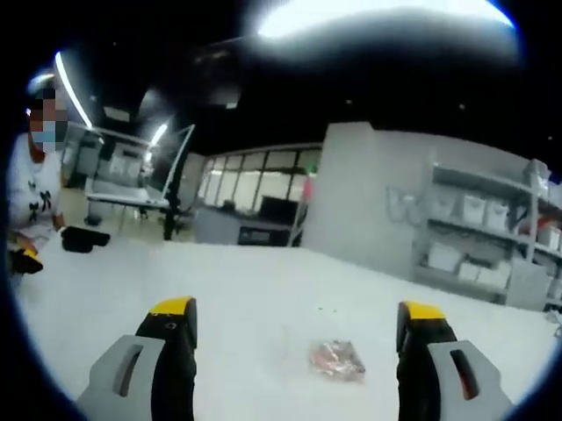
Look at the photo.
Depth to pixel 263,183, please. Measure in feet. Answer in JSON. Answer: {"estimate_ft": 14.0}
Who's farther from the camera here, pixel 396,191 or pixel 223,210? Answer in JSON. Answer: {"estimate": "pixel 223,210"}
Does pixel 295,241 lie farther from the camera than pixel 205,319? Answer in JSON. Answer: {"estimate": true}
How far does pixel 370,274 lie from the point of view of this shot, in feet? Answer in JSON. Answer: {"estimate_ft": 2.5}
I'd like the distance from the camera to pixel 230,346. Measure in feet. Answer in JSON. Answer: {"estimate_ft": 0.6}
